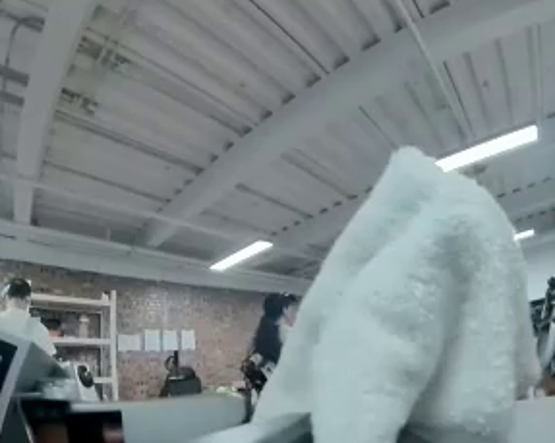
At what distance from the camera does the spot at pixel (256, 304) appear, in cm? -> I'd say 548.3 centimeters.
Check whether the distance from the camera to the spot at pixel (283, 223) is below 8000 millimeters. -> yep
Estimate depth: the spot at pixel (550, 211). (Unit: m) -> I'd say 3.796 meters.
